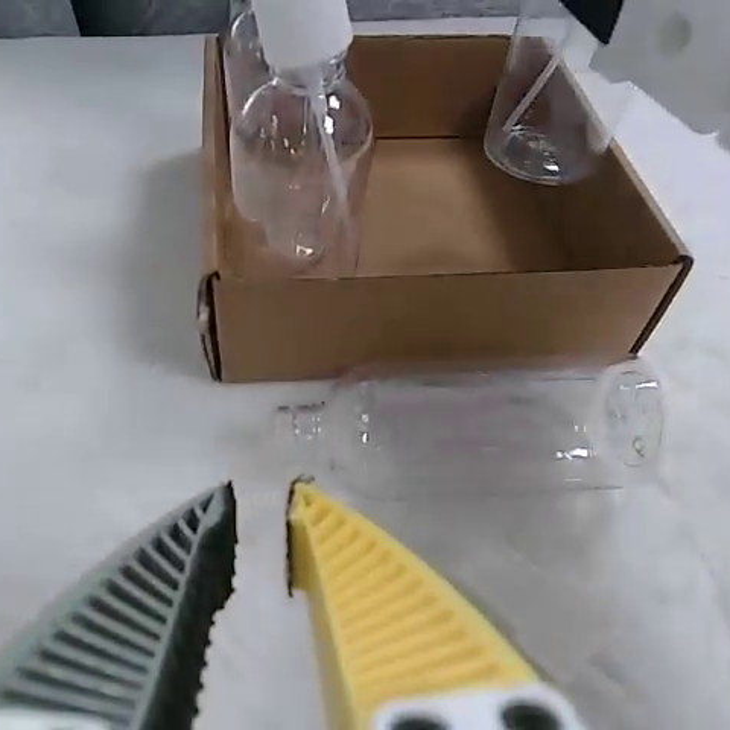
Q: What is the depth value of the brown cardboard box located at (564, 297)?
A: about 0.216 metres
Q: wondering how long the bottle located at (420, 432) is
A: about 0.126 metres
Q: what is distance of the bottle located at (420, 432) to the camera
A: about 0.221 metres
